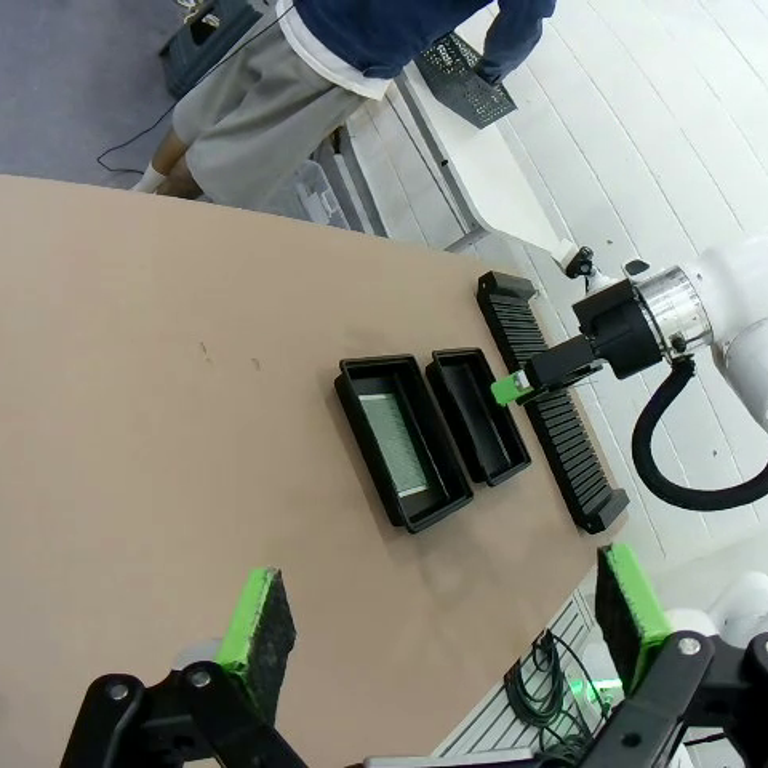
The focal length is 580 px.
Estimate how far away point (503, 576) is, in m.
0.694
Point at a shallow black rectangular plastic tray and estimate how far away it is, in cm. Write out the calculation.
Position in the image: (397, 376)
Edges: (368, 358), (437, 520)
Size in pixels = sqrt((437 - 368)^2 + (520 - 358)^2) = 176 px
Physical size: about 18.8 cm
Distance = focal length * physical size / size in pixels = 580 * 18.8 / 176 = 62.0 cm
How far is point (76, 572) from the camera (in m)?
0.301
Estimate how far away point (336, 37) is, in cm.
99.4
